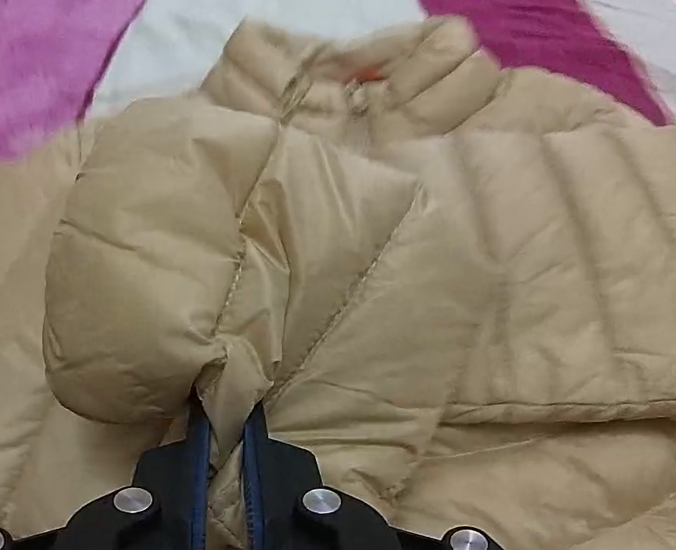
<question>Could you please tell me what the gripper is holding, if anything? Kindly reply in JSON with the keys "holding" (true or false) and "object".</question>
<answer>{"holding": true, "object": "part of a tan quilted jacket"}</answer>
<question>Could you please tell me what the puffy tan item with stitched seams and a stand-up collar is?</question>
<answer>A quilted puffer jacket</answer>
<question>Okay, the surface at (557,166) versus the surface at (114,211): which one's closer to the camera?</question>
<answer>The surface at (114,211).</answer>
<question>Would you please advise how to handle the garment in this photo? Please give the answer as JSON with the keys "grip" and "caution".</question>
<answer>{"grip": "pinch the fabric gently but firmly", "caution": "move slowly and avoid snagging or tearing the thin fabric"}</answer>
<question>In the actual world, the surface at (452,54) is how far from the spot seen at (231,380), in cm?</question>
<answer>About 24.2 cm.</answer>
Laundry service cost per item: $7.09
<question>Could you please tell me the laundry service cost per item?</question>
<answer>$7.09</answer>
